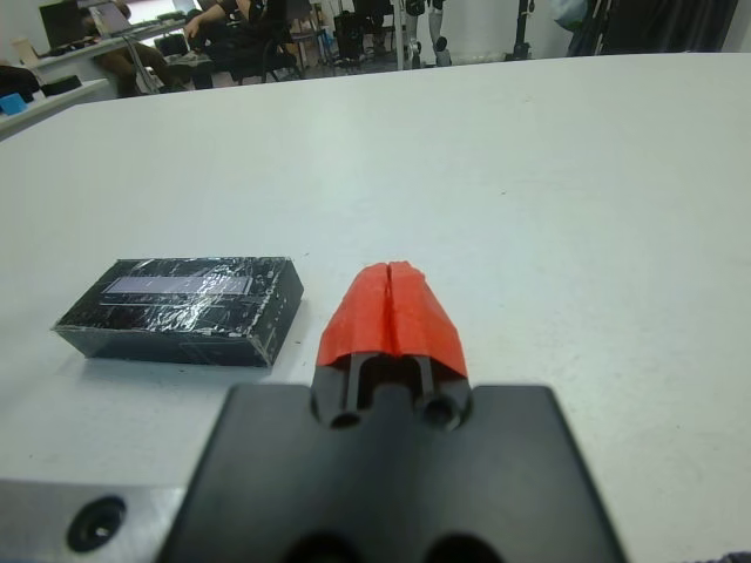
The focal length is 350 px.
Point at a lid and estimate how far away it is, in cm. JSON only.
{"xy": [176, 309], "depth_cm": 17.2}
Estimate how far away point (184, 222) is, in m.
0.29
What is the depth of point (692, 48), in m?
1.65
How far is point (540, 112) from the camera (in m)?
0.37
